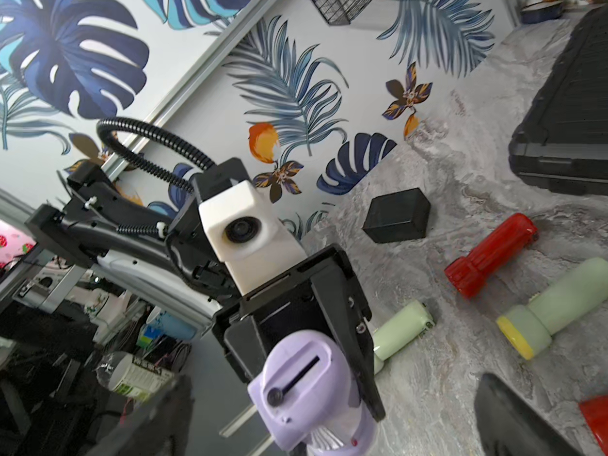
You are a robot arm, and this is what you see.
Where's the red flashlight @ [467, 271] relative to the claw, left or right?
right

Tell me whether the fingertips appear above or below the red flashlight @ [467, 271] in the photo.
below

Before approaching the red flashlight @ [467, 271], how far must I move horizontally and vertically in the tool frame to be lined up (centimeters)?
16.6 centimeters right, then 16.4 centimeters down

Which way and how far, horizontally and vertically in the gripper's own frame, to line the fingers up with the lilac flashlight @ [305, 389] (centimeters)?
1.2 centimeters left, then 2.2 centimeters down

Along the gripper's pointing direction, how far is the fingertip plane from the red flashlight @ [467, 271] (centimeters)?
~27.6 centimeters

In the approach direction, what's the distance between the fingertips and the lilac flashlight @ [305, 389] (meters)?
~0.017 meters

